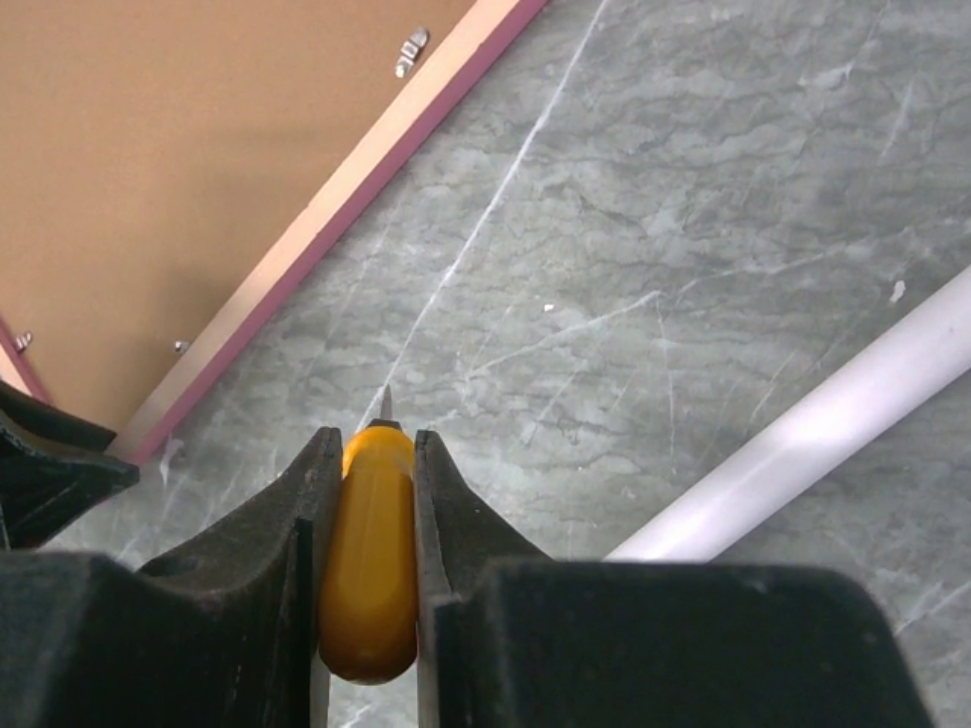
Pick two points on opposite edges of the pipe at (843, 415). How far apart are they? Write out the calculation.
Actual span ~ 2.4 cm
Edge pixels: (820, 386), (865, 443)
Span in pixels = sqrt((865 - 820)**2 + (443 - 386)**2) = 73 px
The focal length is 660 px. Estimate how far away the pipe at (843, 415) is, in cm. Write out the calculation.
Depth = focal length * actual span / span in pixels = 660 * 2.4 / 73 = 21.7 cm
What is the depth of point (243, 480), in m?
0.376
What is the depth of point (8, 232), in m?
0.440
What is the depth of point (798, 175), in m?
0.251
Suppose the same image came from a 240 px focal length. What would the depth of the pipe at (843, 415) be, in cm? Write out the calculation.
Depth = focal length * actual span / span in pixels = 240 * 2.4 / 73 = 7.9 cm
